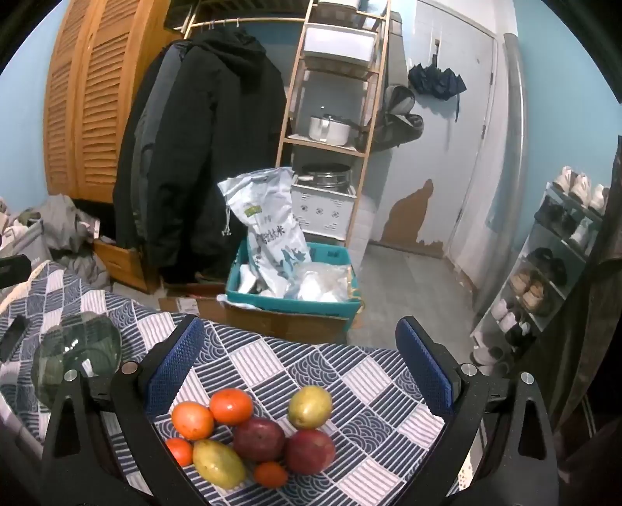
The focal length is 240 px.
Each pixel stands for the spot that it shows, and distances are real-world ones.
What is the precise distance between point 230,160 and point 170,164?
171 mm

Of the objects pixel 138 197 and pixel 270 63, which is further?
pixel 270 63

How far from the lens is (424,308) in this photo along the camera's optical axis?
1.207m

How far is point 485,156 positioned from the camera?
4.062 ft

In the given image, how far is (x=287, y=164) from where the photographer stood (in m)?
0.905

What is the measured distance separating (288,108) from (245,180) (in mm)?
322

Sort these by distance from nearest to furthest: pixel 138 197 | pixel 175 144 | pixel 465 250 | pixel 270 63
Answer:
pixel 175 144 < pixel 138 197 < pixel 270 63 < pixel 465 250

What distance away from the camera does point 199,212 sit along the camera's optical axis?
0.699 meters

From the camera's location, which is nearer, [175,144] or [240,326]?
[175,144]

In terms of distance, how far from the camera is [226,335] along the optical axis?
1.392ft

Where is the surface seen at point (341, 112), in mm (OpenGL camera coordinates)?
(177, 611, -919)

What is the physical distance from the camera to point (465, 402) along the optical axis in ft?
0.165

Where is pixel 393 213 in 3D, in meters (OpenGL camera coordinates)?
(0.673, 0.275, -1.633)

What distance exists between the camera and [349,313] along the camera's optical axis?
62.4 cm

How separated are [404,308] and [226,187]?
108.3cm

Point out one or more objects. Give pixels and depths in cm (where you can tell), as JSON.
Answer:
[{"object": "patterned tablecloth", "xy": [350, 374], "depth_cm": 40.3}, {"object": "teal crate", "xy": [296, 300], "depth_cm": 59.9}, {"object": "shoe rack", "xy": [544, 265]}, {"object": "bowl", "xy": [76, 352]}]

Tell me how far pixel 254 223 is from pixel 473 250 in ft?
5.307

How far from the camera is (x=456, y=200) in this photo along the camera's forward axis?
4.939 feet
